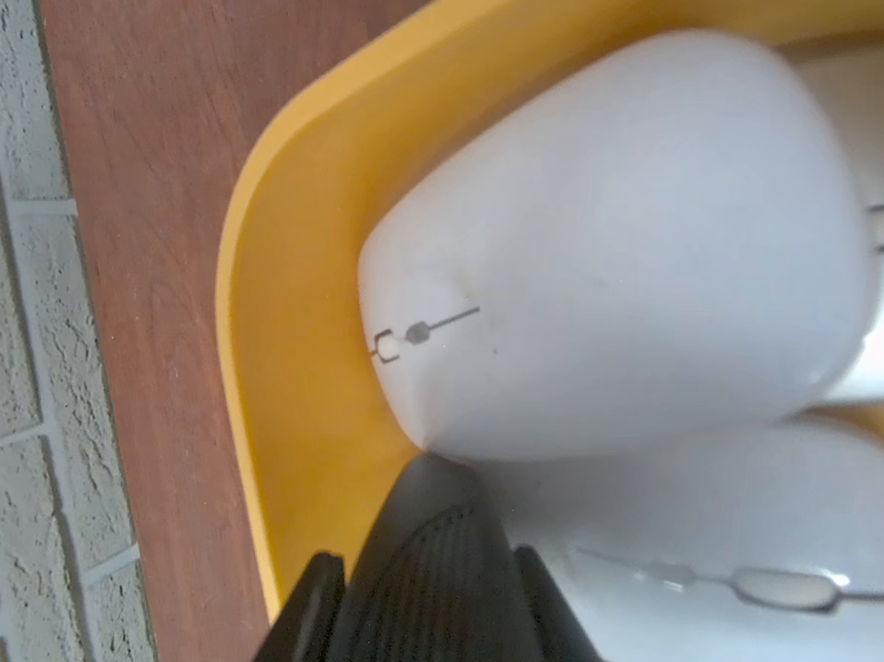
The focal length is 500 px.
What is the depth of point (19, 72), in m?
0.384
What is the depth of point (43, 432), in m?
0.373
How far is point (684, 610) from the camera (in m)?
0.104
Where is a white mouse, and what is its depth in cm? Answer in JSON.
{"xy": [618, 283], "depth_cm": 7.6}
